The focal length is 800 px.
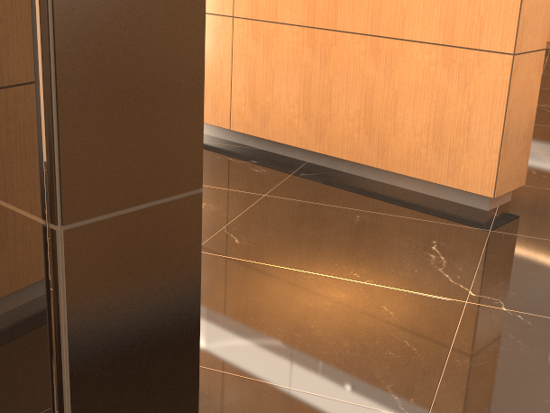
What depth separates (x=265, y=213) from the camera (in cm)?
456

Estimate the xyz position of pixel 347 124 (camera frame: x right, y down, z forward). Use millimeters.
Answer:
(475, -536, 5260)

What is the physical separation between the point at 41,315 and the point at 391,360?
5.62ft

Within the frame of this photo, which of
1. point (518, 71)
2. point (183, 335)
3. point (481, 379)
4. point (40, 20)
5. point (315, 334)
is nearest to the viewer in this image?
point (40, 20)

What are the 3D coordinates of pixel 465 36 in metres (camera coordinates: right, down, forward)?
(1.08, -0.97, 4.57)

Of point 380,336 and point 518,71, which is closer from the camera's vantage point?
point 380,336

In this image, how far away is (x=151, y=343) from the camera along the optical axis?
6.19ft

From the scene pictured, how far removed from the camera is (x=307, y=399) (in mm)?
2755

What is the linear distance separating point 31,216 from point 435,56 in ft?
11.8

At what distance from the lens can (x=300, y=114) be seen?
18.1ft

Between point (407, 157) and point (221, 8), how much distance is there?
183cm

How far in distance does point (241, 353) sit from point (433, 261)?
136cm

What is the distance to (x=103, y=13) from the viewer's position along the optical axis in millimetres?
1554

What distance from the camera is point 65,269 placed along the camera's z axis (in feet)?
5.37

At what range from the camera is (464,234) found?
14.4 ft

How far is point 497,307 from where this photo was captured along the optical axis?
3531 mm

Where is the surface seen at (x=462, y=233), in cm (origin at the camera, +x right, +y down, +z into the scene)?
(103, 15, 440)

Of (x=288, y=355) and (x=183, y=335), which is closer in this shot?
(x=183, y=335)

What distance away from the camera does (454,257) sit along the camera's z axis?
4.06 m

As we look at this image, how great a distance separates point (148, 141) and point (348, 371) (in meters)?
1.53

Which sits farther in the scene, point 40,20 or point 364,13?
point 364,13

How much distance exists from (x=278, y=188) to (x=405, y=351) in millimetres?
2067

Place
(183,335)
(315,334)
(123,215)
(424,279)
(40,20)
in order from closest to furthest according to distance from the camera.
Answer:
(40,20), (123,215), (183,335), (315,334), (424,279)
